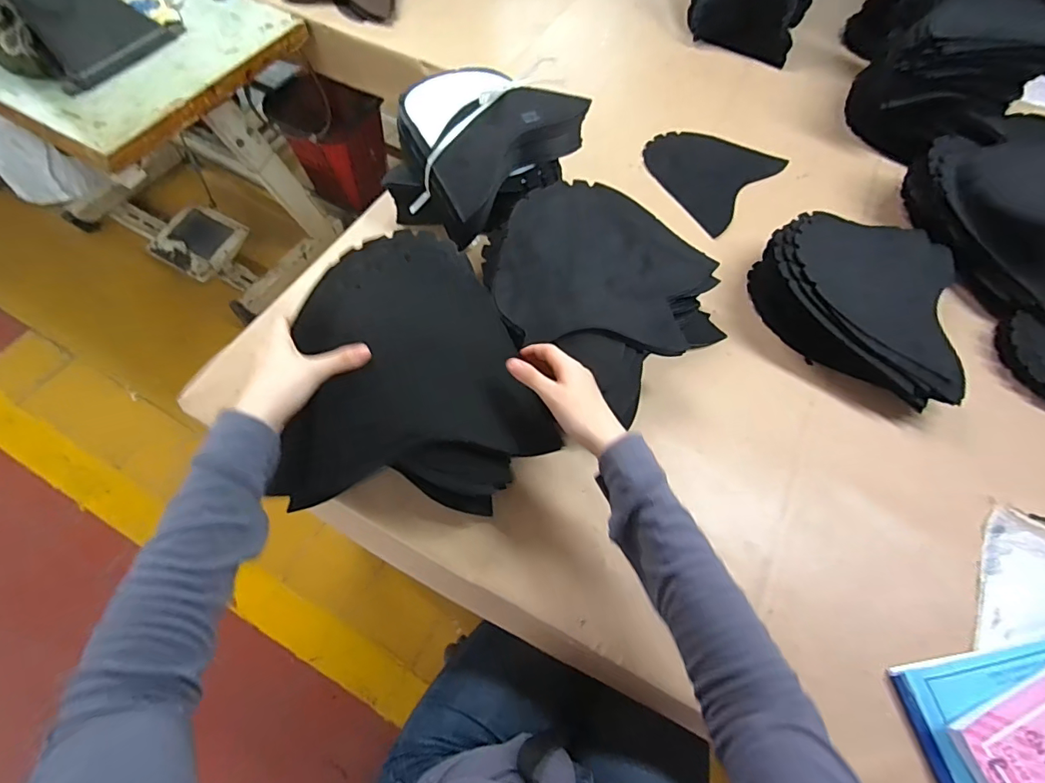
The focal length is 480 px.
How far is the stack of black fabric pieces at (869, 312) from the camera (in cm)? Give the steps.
Endpoints: (747, 276), (965, 377)
Physical span ≈ 34.7 cm
Span in pixels = √((965 - 747)² + (377 - 276)²) = 240 px
Distance from the camera = focal length × physical span / span in pixels = 480 × 34.7 / 240 = 69.4 cm
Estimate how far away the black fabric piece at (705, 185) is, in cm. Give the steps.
Endpoints: (647, 141), (731, 221)
Physical span ≈ 21.3 cm
Span in pixels = √((731 - 647)² + (221 - 141)²) = 116 px
Distance from the camera = focal length × physical span / span in pixels = 480 × 21.3 / 116 = 88.1 cm
